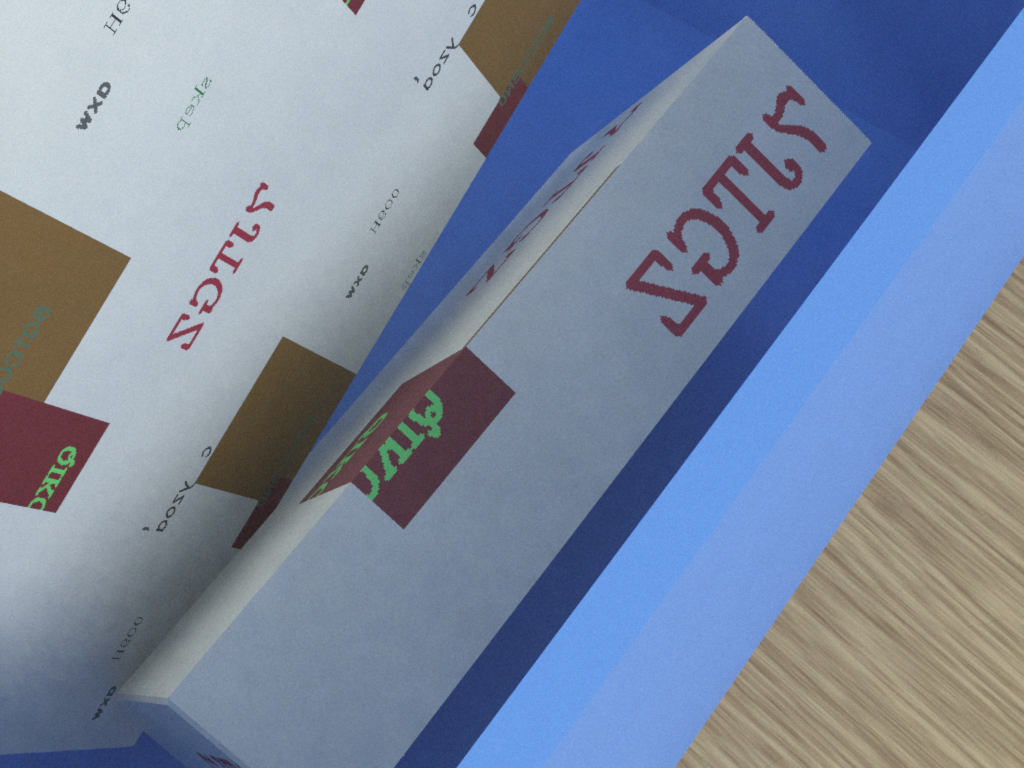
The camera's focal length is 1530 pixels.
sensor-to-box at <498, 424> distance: 10.6 inches
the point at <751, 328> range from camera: 15.0 inches
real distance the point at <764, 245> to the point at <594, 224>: 1.4 inches
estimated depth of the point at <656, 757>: 11.0 inches
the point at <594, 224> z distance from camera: 11.2 inches
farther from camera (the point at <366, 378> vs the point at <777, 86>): The point at <366, 378>
